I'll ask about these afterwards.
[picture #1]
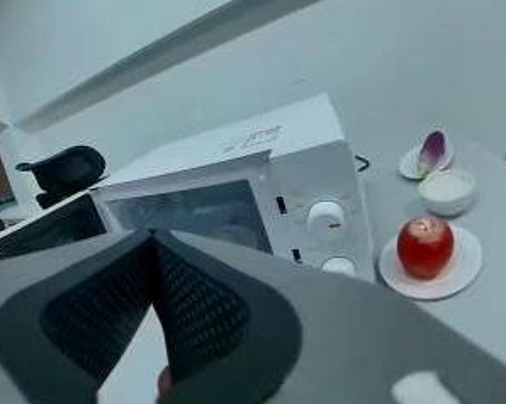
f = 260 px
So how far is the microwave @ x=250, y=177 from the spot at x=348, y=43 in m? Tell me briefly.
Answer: Best guess: 1.19 metres.
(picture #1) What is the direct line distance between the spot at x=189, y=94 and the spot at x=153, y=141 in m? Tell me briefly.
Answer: It comes to 0.42 metres.
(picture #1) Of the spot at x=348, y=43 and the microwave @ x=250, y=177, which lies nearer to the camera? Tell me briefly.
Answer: The microwave @ x=250, y=177, it seems.
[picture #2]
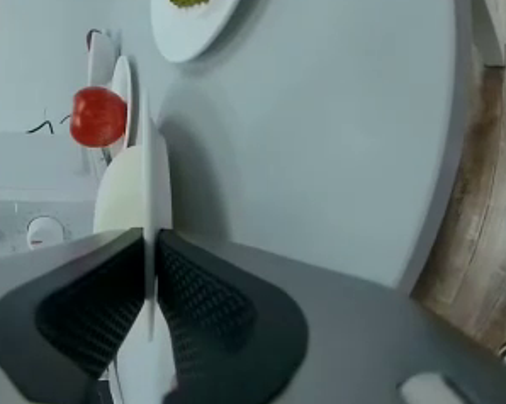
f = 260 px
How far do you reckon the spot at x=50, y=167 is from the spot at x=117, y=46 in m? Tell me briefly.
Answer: About 0.23 metres.
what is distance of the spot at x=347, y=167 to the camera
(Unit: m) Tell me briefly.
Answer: Its depth is about 0.08 metres.
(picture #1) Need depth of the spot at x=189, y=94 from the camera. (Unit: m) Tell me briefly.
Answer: 1.36 metres, roughly.
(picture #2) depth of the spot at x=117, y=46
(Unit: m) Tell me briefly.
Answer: About 0.32 metres from the camera.
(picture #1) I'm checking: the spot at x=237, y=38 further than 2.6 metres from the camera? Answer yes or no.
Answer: no
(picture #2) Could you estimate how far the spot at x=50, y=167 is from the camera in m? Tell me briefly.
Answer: I'd estimate 0.28 metres.
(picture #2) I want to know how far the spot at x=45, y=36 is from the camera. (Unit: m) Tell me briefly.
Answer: Close to 0.78 metres.
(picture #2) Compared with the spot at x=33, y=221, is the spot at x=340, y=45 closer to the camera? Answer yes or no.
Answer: yes
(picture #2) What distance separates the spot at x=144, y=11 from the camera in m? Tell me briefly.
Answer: That's 0.21 metres.
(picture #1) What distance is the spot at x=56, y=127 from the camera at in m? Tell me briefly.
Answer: 1.62 metres, roughly.
